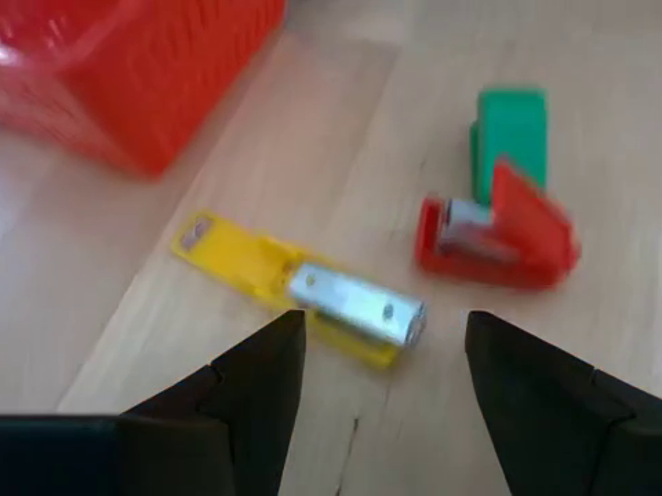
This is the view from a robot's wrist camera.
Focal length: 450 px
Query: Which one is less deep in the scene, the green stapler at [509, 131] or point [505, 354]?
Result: Point [505, 354].
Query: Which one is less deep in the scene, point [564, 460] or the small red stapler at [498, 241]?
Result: Point [564, 460].
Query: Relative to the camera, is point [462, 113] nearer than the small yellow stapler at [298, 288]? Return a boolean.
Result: False
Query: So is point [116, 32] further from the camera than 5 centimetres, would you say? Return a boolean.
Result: True
